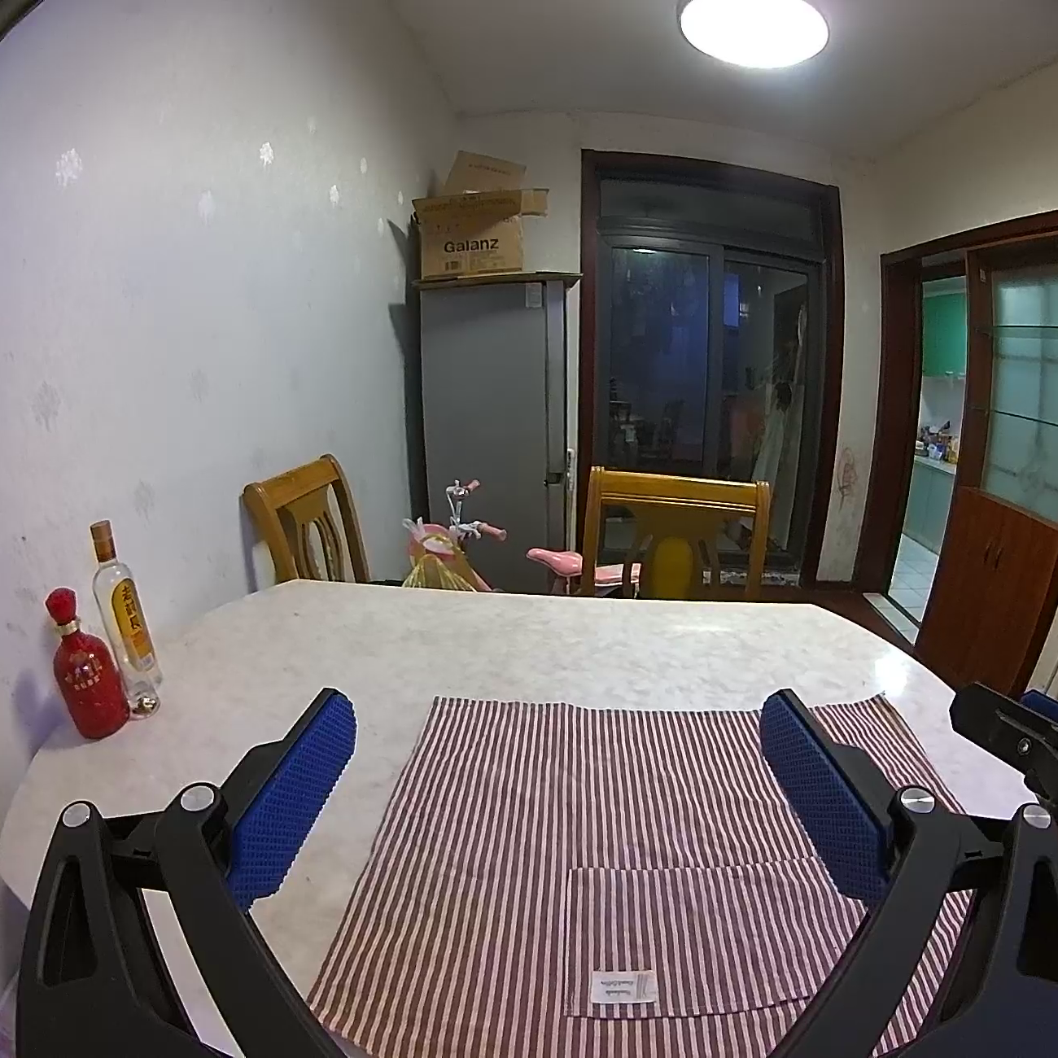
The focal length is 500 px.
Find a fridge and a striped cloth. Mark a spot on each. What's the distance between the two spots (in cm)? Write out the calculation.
Fridge: pixel (491, 336), depth: about 182.4 cm
Striped cloth: pixel (550, 846), depth: about 40.0 cm
Difference in the image plane: about 112.9 cm
Depth difference = 182.4 - 40.0 = 142.4 cm
Distance = sqrt(difference in the image plane^2 + depth difference^2) = sqrt(112.9^2 + 142.4^2) = 181.7 cm
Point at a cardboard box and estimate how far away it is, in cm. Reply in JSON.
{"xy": [469, 225], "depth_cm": 169.3}
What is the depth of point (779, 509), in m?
3.02
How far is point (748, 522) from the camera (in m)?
1.05
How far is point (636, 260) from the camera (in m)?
2.44
